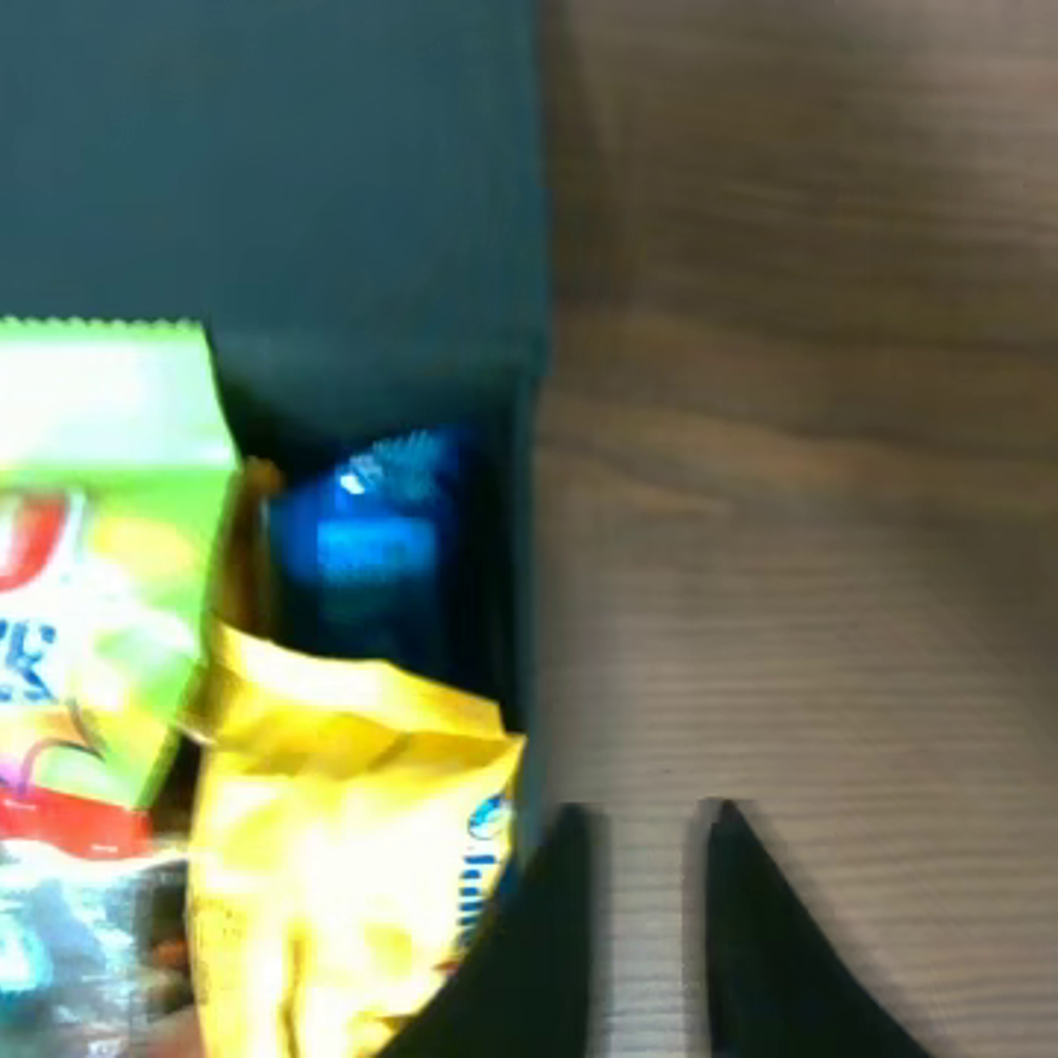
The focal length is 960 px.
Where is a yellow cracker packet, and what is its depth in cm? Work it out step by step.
Position in the image: (348, 839)
Edge pixels: (208, 759), (509, 792)
Size in the image = sqrt((509 - 208)**2 + (792 - 759)**2) = 303 px
Actual size ~ 4.8 cm
Distance from the camera = focal length * actual size / size in the image = 960 * 4.8 / 303 = 15.2 cm
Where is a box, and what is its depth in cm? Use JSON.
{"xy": [245, 166], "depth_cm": 14.8}
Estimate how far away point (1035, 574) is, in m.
0.26
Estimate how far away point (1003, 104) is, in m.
0.27
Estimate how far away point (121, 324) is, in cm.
14.3
